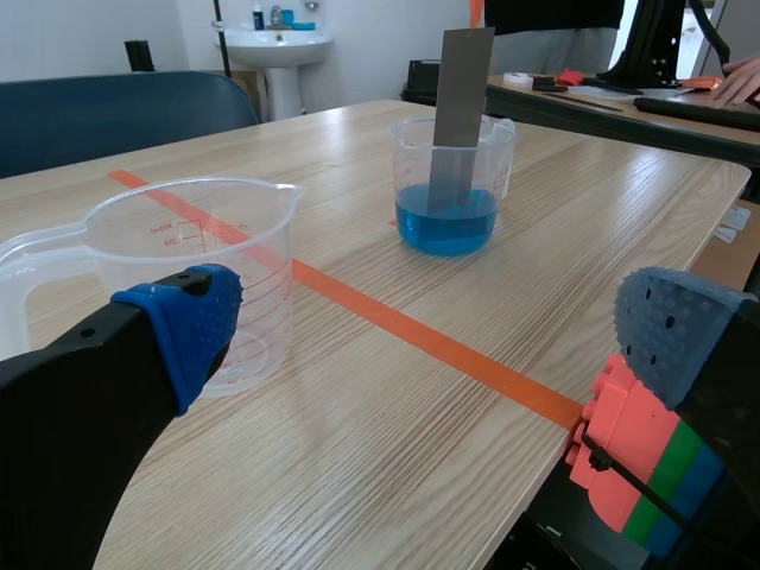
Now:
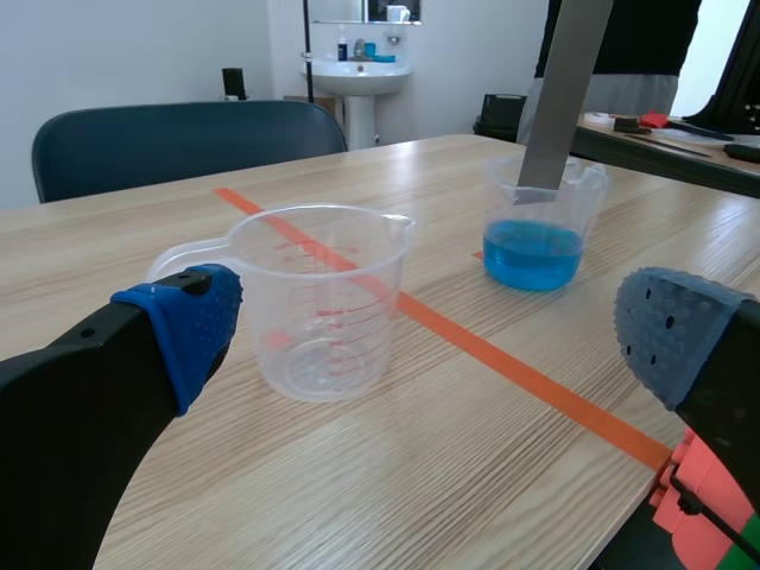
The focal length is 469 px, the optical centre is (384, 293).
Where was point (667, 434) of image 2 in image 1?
[580, 390]
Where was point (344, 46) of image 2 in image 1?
[260, 14]
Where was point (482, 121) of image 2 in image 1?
[409, 88]
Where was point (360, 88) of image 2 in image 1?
[280, 58]
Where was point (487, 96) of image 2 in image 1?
[412, 62]
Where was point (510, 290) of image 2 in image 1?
[426, 256]
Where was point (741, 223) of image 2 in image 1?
[651, 173]
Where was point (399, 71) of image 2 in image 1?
[320, 39]
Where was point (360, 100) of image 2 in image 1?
[282, 71]
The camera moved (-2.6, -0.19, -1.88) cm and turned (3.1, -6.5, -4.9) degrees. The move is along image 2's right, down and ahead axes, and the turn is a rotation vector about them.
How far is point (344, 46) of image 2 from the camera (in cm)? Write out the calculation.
Match in image 1: (260, 14)
Lens distortion: small
Without the rotation = (260, 14) rotated by (-3.1, 6.5, 4.9) degrees = (340, 46)
Disparity in x = 340 - 344 = -4 px, too small to triangulate
Depth ≈ 238.1 cm
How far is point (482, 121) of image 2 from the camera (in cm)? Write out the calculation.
Match in image 1: (409, 88)
Lens distortion: small
Without the rotation = (409, 88) rotated by (-3.1, 6.5, 4.9) degrees = (478, 120)
Disparity in x = 478 - 482 = -4 px, too small to triangulate
Depth ≈ 236.5 cm
